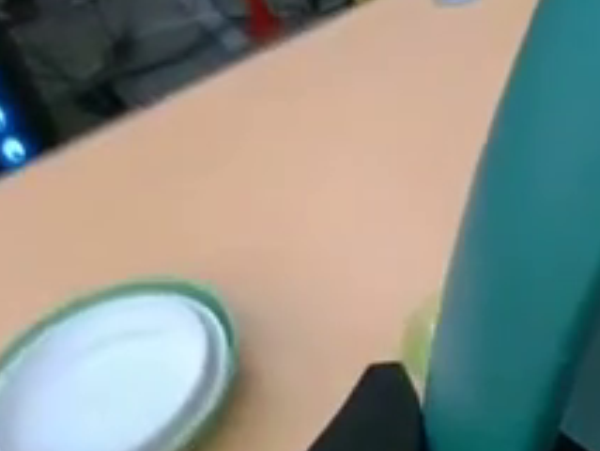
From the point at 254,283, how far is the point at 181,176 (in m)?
0.25

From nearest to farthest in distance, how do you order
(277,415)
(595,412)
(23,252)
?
(595,412)
(277,415)
(23,252)

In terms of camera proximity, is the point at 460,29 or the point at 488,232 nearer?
the point at 488,232

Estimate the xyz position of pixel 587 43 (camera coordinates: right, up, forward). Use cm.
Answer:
(2.1, 1.3, 6.6)

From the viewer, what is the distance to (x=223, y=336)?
2.492ft

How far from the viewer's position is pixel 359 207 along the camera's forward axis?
903 mm

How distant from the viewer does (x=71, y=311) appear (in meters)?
0.84

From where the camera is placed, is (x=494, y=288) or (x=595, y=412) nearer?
(x=494, y=288)

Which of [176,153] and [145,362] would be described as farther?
[176,153]

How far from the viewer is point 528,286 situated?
7.0 centimetres

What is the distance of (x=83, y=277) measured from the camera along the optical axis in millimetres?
965

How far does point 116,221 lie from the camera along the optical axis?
1033mm

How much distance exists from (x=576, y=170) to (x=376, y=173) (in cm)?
87.6

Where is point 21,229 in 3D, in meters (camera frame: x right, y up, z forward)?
(-0.333, -0.006, 1.098)

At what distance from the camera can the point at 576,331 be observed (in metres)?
0.07

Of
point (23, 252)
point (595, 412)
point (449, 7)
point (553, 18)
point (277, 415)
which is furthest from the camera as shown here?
point (449, 7)

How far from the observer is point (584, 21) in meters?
0.07

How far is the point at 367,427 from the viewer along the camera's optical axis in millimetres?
87

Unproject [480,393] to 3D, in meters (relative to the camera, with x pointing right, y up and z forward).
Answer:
(0.015, -0.014, 0.074)

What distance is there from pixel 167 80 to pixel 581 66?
294.0 centimetres

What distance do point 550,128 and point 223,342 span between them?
695 mm

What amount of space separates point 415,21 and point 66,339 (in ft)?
2.06

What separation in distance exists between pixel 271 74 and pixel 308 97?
0.10 meters
